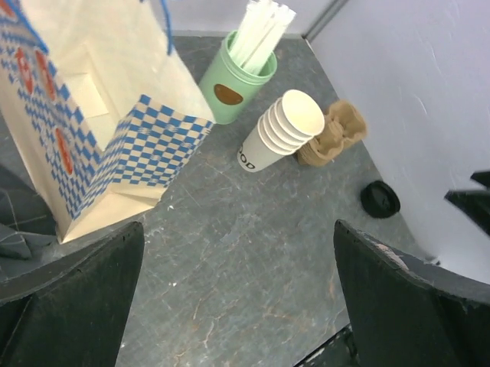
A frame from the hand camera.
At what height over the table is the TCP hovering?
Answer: Approx. 0.400 m.
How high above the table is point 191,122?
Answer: Approx. 0.263 m.
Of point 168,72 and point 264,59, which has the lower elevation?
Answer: Point 264,59.
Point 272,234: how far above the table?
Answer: Approx. 0.000 m.
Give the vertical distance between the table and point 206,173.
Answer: Approx. 0.000 m.
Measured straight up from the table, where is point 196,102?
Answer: Approx. 0.269 m.
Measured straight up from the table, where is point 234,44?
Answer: Approx. 0.141 m.
